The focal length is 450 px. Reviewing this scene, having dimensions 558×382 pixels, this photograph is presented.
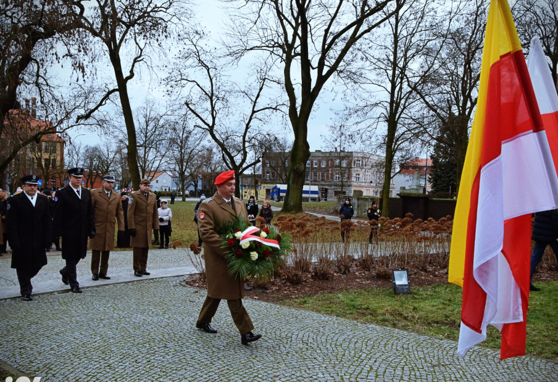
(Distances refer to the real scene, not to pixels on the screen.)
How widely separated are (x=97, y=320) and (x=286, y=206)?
58.6 feet

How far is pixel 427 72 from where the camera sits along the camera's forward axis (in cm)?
2447

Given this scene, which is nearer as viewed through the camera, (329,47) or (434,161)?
(329,47)

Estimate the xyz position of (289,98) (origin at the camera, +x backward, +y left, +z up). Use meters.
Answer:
(-24.33, -0.60, 5.00)

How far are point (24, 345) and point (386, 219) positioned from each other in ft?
27.0

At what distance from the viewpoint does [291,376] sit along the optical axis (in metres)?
4.63

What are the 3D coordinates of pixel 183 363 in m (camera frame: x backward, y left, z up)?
(-5.01, 1.07, -1.93)

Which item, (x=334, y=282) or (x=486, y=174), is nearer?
(x=486, y=174)

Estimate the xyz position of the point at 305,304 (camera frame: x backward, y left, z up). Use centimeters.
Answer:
(-816, -48, -208)

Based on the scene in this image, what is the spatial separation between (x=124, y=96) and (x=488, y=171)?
2014cm

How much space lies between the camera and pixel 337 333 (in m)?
6.20

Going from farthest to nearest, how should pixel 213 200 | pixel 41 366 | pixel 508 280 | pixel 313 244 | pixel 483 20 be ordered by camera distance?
pixel 483 20, pixel 313 244, pixel 213 200, pixel 41 366, pixel 508 280

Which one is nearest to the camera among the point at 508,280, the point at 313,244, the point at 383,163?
the point at 508,280

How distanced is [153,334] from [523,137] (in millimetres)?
5077

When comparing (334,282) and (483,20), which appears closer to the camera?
(334,282)

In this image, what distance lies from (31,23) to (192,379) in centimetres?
728

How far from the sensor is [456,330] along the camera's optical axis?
646cm

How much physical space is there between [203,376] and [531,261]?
25.8ft

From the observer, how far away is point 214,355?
5.27 meters

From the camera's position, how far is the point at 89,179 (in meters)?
57.7

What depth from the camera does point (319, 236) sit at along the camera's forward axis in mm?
10937

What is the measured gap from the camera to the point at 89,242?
10.0m

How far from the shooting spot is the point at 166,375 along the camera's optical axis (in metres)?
4.66
